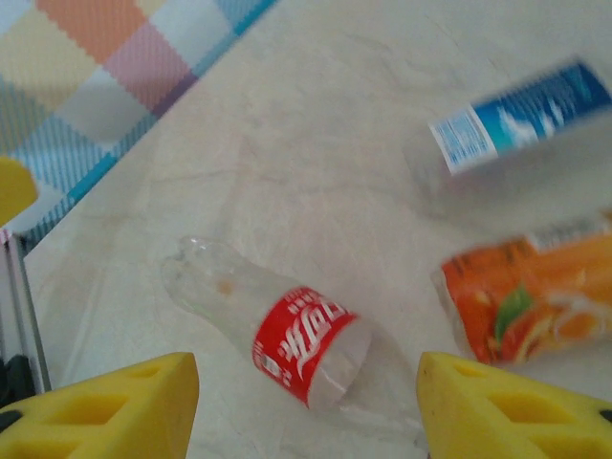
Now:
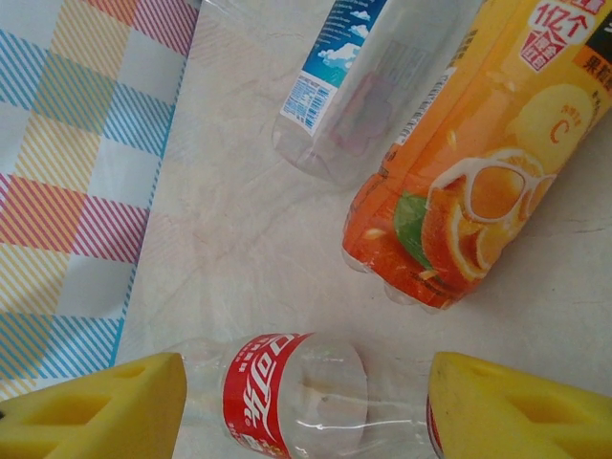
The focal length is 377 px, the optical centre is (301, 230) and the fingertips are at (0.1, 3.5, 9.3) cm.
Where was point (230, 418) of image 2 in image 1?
[263, 339]
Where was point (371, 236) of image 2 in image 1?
[479, 300]
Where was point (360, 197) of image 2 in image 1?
[480, 260]
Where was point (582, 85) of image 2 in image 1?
out of view
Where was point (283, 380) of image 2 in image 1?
[333, 342]
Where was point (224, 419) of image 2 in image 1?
[254, 334]
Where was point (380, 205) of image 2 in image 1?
[500, 283]
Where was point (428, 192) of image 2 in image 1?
[537, 297]
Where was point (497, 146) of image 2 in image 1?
[604, 304]
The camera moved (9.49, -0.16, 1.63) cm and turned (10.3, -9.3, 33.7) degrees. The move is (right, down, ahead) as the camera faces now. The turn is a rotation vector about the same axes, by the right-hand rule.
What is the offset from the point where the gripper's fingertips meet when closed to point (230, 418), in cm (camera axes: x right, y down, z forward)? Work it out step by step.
Match in image 1: (263, 339)
Lens distortion: small
With the camera's turn undone = (263, 339) rotated by (-10.3, 9.3, -33.7) degrees = (414, 400)
Parallax in x = 414 - 230 = 184 px
Pixels from centre = 414 - 301 = 113 px
Depth = (focal length × move right - pixels from centre × move ahead) / parallax = (377 × 9.49 - 113 × 1.63) / 184 = (3577.73 - 184.19) / 184 = 3393.54 / 184 = 18.4 cm
Right of the camera = (x - centre x) × depth / focal length = (230 - 301) × 18.4 / 377 = -3.5 cm
Down from the camera = (y - centre y) × depth / focal length = (418 - 230) × 18.4 / 377 = 9.2 cm
From the fingertips = (right, down, depth) - fingertips = (-3.5, 9.2, 18.4) - (0.1, 3.5, 9.3) = (-3.6, 5.7, 9.1) cm
If I closed now, would that point be between the fingertips? no
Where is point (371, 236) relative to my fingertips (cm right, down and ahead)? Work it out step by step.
Match in image 1: (479, 300)
Lens distortion: small
With the camera's turn undone = (479, 300) rotated by (-10.3, 9.3, -33.7) degrees = (595, 233)
Parallax in x = 595 - 371 = 224 px
Pixels from centre = 595 - 301 = 294 px
Depth = (focal length × move right - pixels from centre × move ahead) / parallax = (377 × 9.49 - 294 × 1.63) / 224 = (3577.73 - 479.22) / 224 = 3098.51 / 224 = 13.8 cm
Right of the camera = (x - centre x) × depth / focal length = (371 - 301) × 13.8 / 377 = 2.6 cm
Down from the camera = (y - centre y) × depth / focal length = (236 - 230) × 13.8 / 377 = 0.2 cm
From the fingertips = (right, down, depth) - fingertips = (2.6, 0.2, 13.8) - (0.1, 3.5, 9.3) = (2.5, -3.3, 4.5) cm
If I closed now, would that point be between the fingertips? no
